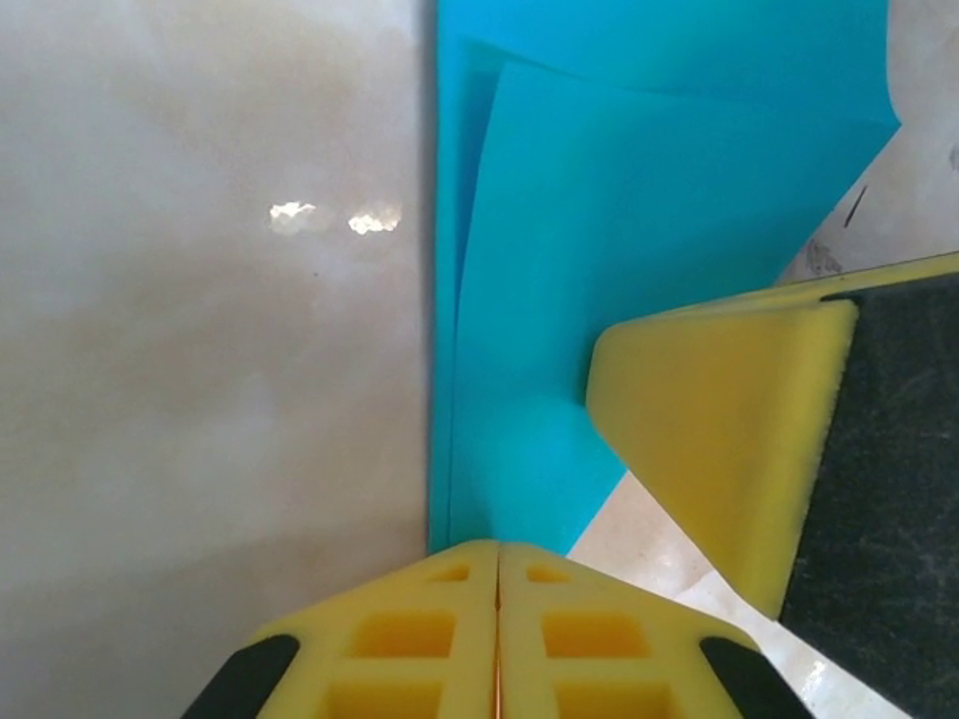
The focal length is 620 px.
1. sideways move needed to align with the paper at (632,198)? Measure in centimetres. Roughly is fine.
I'd say 2 cm to the right.
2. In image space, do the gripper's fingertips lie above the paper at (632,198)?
No.
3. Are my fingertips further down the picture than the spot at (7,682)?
No.
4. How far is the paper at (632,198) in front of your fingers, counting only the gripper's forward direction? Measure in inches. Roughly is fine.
Approx. 1 in.
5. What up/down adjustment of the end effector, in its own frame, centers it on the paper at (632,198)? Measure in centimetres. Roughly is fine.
Go 5 cm up.
